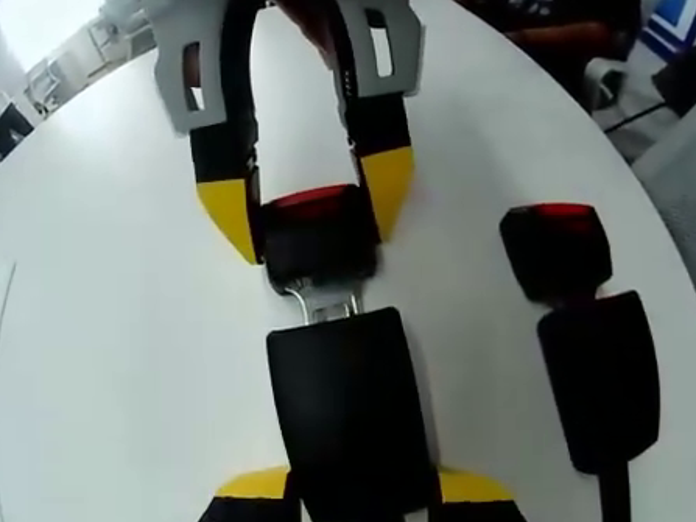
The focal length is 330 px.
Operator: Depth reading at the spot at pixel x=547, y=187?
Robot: Looks like 177 millimetres.
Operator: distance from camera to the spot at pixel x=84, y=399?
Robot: It's about 137 millimetres away.
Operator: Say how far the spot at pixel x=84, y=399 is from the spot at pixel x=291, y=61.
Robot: approx 326 millimetres
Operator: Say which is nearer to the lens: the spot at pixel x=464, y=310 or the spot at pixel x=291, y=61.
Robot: Should be the spot at pixel x=464, y=310.
